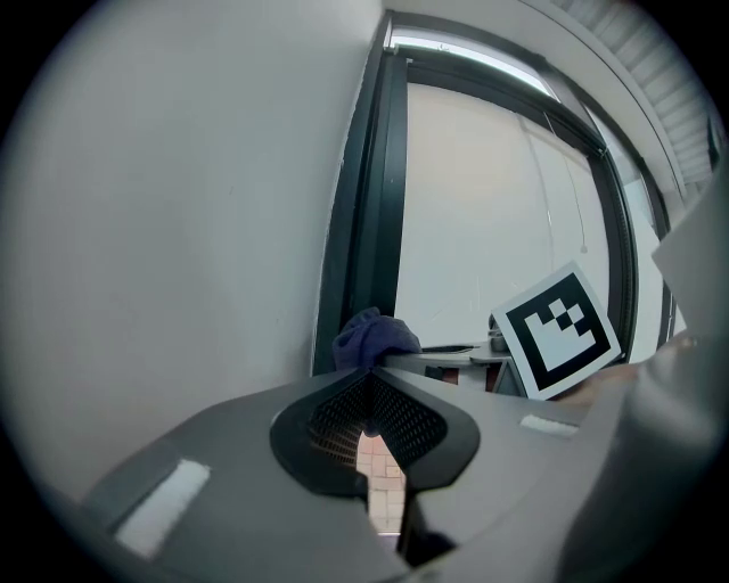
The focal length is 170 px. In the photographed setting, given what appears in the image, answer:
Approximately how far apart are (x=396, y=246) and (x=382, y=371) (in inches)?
6.85

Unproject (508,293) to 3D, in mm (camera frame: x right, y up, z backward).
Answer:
(299, -14, -304)

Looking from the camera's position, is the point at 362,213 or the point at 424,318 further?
the point at 424,318

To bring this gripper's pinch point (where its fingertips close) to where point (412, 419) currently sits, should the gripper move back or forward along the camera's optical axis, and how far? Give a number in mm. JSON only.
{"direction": "back", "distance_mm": 41}

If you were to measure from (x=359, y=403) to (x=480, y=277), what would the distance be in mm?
327

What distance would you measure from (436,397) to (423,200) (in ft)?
1.117

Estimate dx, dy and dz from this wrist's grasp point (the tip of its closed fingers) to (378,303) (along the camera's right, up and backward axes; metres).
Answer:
(0.008, 0.031, -0.119)

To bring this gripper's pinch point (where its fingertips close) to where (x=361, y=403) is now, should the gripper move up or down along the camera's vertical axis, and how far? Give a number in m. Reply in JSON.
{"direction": "down", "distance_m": 0.019}

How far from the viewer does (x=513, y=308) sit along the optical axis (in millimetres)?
84

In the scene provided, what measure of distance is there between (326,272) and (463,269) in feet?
0.839

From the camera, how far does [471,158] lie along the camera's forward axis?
0.307 m

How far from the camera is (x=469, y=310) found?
30.8 cm

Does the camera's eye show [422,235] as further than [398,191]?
Yes

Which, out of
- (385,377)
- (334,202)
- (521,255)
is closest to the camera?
(385,377)

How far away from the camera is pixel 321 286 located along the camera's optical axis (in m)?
0.226

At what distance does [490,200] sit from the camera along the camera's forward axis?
306 mm

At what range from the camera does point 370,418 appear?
99 mm

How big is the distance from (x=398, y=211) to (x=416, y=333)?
0.217 metres

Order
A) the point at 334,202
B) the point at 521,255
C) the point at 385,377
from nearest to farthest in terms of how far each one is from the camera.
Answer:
the point at 385,377
the point at 334,202
the point at 521,255

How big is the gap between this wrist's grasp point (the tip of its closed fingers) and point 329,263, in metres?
0.155

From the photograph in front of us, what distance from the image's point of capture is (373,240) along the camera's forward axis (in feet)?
0.765

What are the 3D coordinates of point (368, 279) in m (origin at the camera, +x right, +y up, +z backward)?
(0.002, 0.010, -0.233)

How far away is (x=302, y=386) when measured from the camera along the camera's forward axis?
0.261 feet

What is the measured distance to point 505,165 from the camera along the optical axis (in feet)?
0.993

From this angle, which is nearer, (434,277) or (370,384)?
(370,384)

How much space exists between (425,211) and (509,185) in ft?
0.799

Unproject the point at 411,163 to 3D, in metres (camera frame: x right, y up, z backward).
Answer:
(0.095, 0.263, -0.314)
